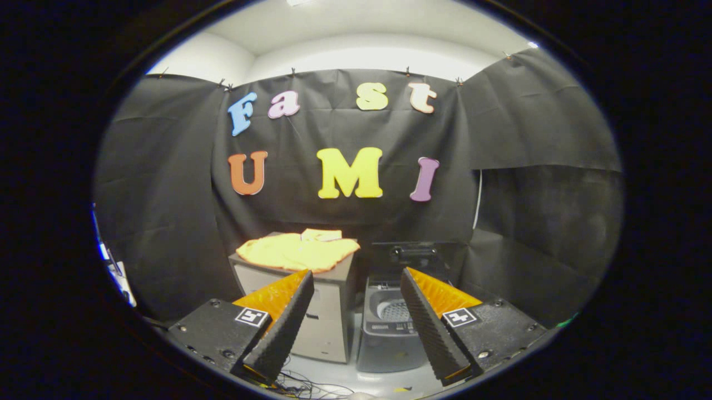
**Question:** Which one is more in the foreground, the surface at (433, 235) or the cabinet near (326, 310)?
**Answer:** The cabinet near (326, 310)

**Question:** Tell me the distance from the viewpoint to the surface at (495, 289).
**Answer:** 26 inches

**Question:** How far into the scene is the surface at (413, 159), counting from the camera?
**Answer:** 38 inches

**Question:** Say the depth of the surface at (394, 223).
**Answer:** 40 inches

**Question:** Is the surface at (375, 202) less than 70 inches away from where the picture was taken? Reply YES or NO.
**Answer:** YES

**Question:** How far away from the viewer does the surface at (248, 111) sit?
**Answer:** 35 inches

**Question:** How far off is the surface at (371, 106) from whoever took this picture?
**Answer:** 36 inches

